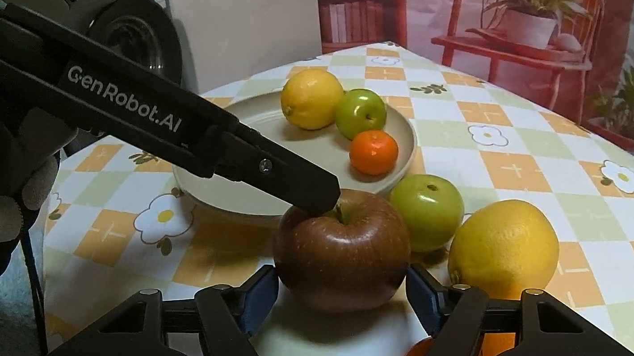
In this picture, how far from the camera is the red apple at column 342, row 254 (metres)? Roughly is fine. 0.12m
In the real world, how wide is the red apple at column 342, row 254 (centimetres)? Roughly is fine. 6cm
